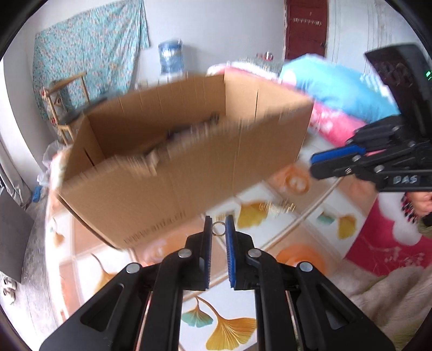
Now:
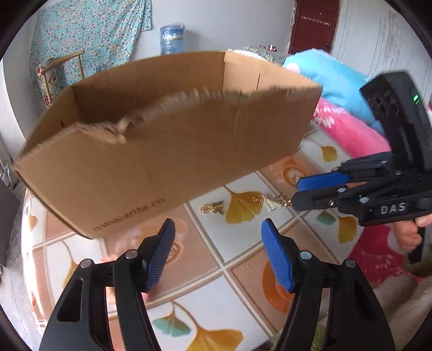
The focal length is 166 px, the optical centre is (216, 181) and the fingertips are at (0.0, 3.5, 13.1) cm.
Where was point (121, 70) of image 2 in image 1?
[133, 99]
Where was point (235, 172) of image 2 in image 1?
[243, 185]
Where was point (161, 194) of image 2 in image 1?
[182, 209]
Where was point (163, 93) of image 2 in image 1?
[171, 118]
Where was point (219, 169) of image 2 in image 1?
[229, 184]
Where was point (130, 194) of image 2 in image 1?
[159, 210]
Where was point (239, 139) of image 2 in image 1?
[244, 158]
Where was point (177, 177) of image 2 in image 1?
[196, 193]
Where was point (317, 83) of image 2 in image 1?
[309, 98]
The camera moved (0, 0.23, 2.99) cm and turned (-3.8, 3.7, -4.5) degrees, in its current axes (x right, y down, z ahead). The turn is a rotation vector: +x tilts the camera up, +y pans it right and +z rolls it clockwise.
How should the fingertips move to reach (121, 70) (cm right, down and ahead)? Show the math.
Match in image 1: (133, 99)
Lens distortion: too large to triangulate
Depth by eye ≈ 17.9 cm
Right of the camera ≈ -14.3 cm
Down from the camera ≈ -16.8 cm
From the fingertips = (right, down, depth) − fingertips = (-14.3, -16.8, 17.9) − (0.0, 3.5, 13.1) = (-14.3, -20.3, 4.8) cm
Is that point where the fingertips would close? no
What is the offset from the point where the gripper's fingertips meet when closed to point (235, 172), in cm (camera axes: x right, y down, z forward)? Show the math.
Match in image 1: (243, 185)
Lens distortion: small
Without the rotation = (243, 185) rotated by (3.8, -3.7, 4.5) degrees = (232, 176)
Shift in y = 176 − 172 = 4 px, too small to triangulate
Depth by eye ≈ 17.2 cm
Right of the camera = (x − centre x) × depth ÷ focal length = (235 − 216) × 17.2 ÷ 166 = 2.0 cm
Down from the camera = (y − centre y) × depth ÷ focal length = (172 − 181) × 17.2 ÷ 166 = -0.9 cm
From the fingertips = (right, down, depth) − fingertips = (2.0, -0.9, 17.2) − (0.0, 3.5, 13.1) = (2.0, -4.4, 4.1) cm
Is that point where the fingertips would close? no
